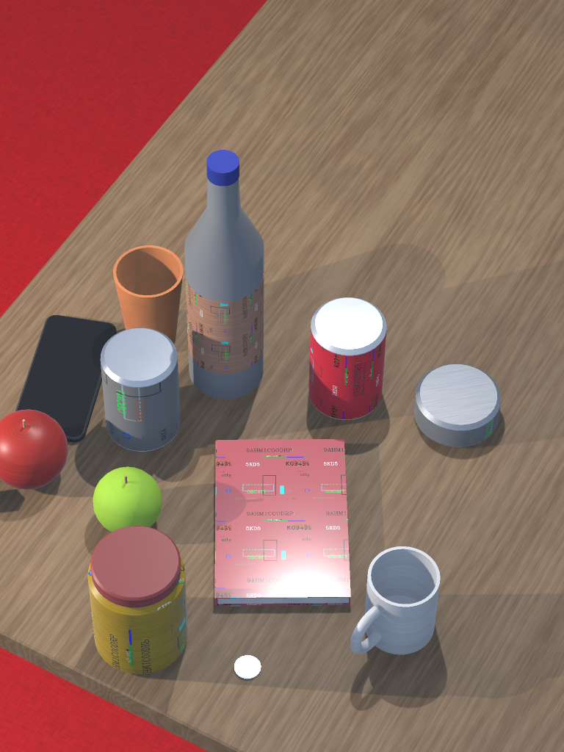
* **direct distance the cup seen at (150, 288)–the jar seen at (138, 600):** 0.43 metres
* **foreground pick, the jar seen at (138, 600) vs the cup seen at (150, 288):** the jar
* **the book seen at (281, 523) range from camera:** 2.06 metres
